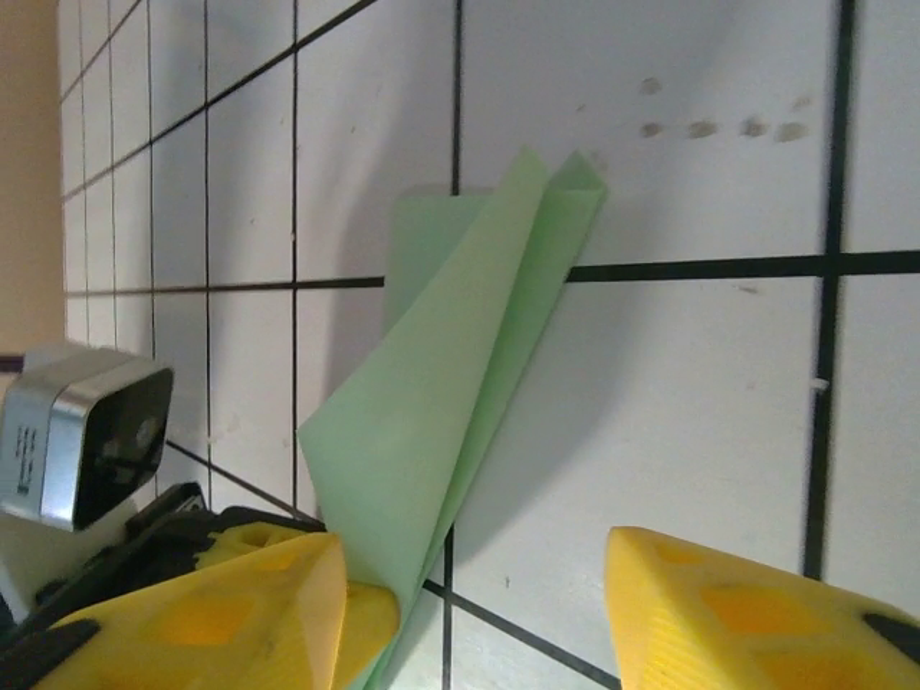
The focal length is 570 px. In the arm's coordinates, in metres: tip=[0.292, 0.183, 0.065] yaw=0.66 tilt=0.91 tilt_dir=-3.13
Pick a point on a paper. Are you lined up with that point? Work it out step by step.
Paper: at (394, 446)
Going straight down, the gripper lands at: (642, 502)
Error right in the picture ≈ -0.068 m
Error up in the picture ≈ 0.010 m
Picture right, in the arm's axes = (cos(yaw), sin(yaw)) = (cos(0.66), sin(0.66)) = (0.790, 0.613)
Picture up, in the arm's axes = (-sin(yaw), cos(yaw)) = (-0.613, 0.790)
Move = error right * picture right + error up * picture up = -0.068 * (0.790, 0.613) + 0.010 * (-0.613, 0.790) = (-0.060, -0.034) m
New position = tip + move = (0.292, 0.183) + (-0.060, -0.034) = (0.232, 0.149) m
Distance to move = sqrt((-0.060)^2 + (-0.034)^2) = 0.069 m
Lined up (within 0.02 m)? 0.069 >= 0.02, so no
